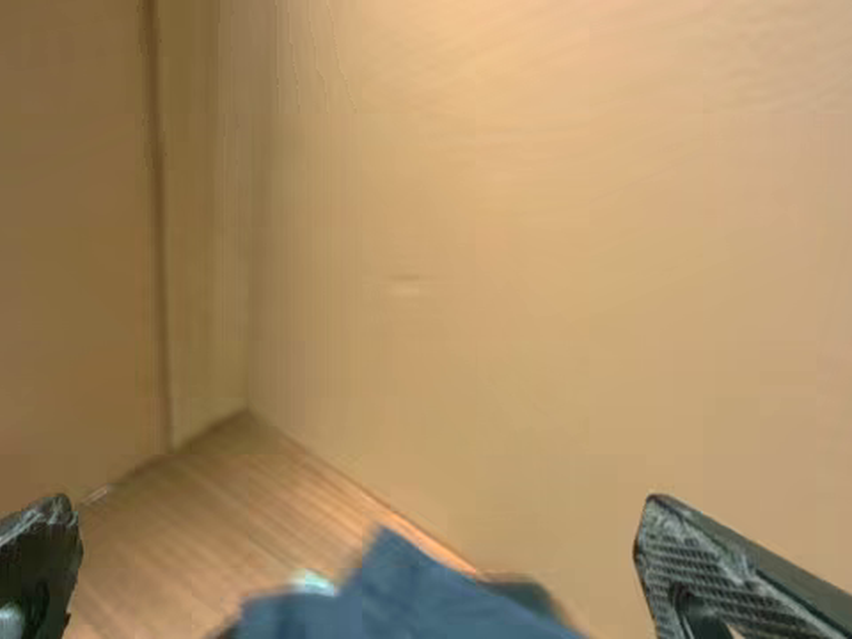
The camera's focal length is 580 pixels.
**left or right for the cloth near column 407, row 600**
right

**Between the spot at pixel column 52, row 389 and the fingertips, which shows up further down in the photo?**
In the photo, the fingertips appear further down.

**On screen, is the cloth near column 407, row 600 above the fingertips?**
No.

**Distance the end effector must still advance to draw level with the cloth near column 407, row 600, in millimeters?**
Close to 220 millimeters.

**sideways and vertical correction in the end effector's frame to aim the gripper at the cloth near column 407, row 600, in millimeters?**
You'd move 33 millimeters to the right and 301 millimeters down.

